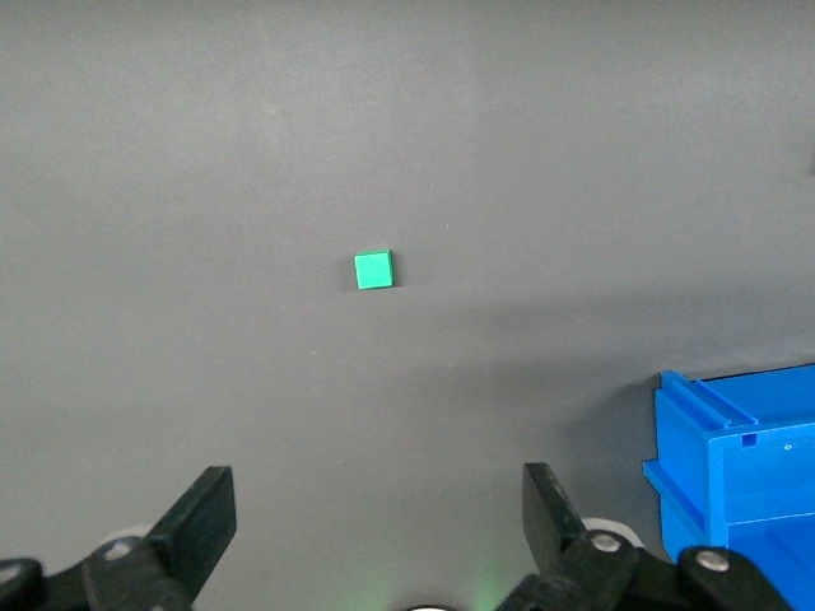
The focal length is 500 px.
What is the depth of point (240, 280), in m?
0.557
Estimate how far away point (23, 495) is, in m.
0.629
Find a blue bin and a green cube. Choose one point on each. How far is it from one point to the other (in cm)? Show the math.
Blue bin: at (759, 497), depth: about 60.7 cm
Green cube: at (375, 267), depth: about 52.8 cm
Offset in the image plane: about 54.7 cm
Depth offset = 60.7 - 52.8 = 7.9 cm
Straight-line distance = sqrt(offset in the image plane^2 + depth offset^2) = sqrt(54.7^2 + 7.9^2) = 55.3 cm
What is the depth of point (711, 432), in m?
0.444
